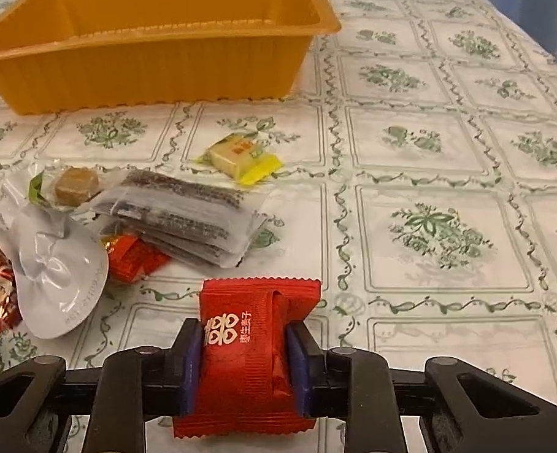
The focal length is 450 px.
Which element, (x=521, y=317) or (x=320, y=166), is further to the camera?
(x=320, y=166)

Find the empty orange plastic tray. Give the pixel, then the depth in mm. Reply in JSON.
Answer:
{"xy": [147, 67], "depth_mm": 277}

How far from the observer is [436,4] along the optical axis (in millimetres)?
481

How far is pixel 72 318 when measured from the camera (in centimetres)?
16.8

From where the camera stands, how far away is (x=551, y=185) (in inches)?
9.88

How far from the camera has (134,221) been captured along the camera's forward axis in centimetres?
19.8

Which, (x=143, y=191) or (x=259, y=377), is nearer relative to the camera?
(x=259, y=377)

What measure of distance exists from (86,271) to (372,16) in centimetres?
39.5

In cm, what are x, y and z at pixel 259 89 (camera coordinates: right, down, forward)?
(-1.2, -9.4, 30.5)

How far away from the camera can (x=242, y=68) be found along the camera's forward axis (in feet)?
0.940

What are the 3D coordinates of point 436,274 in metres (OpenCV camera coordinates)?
(0.073, 0.022, 0.203)

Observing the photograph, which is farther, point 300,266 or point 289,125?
point 289,125

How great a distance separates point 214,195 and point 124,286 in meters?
0.059

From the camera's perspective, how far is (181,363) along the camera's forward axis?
97 millimetres

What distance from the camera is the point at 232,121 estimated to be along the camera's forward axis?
0.960 feet

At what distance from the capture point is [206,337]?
0.130 metres

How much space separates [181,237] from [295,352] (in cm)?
9.7

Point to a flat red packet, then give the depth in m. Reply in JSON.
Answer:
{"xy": [248, 358], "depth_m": 0.123}

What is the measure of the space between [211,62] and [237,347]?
209 millimetres
